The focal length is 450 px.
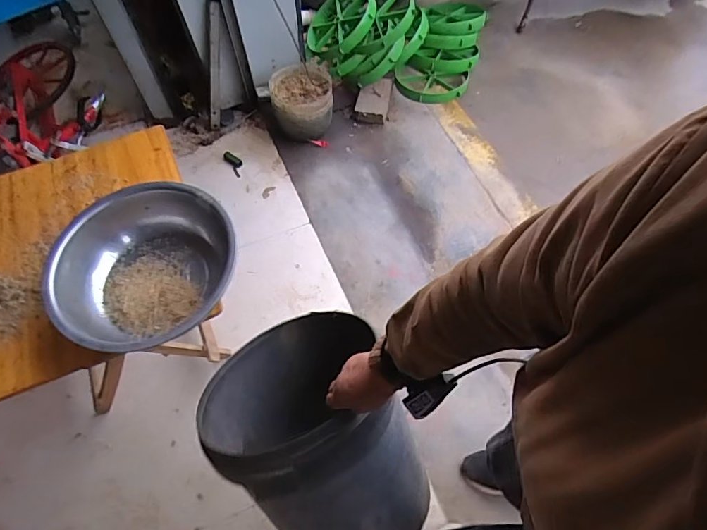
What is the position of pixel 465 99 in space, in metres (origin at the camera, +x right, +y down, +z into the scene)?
(0.437, -0.647, 1.778)

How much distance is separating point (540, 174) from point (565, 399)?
147.5 cm

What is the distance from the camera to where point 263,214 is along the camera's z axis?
1.55 meters

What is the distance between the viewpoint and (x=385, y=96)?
1.77 m

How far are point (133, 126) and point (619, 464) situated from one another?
194.1 centimetres

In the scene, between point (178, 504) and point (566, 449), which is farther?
point (178, 504)

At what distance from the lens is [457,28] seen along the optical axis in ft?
5.81

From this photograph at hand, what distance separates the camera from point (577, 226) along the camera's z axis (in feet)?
0.91

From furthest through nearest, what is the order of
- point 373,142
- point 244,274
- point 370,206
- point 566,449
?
point 373,142, point 370,206, point 244,274, point 566,449

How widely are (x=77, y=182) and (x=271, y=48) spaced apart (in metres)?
0.93

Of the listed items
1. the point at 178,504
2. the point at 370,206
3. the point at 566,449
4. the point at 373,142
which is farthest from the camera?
the point at 373,142

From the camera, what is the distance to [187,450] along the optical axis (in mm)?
1220

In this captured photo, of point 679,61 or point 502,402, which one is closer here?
point 502,402

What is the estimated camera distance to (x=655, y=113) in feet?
5.82

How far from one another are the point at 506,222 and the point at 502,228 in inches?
1.05

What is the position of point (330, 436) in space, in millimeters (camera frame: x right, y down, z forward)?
(-35, 254, 668)

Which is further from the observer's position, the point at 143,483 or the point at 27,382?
the point at 143,483

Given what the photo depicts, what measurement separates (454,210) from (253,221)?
69.2 cm

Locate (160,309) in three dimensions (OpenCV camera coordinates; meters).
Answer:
(-0.375, 0.087, 0.864)

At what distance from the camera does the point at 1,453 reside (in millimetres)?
1218

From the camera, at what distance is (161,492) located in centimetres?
117.1

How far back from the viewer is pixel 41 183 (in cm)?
102.3

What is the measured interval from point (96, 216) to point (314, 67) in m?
1.15
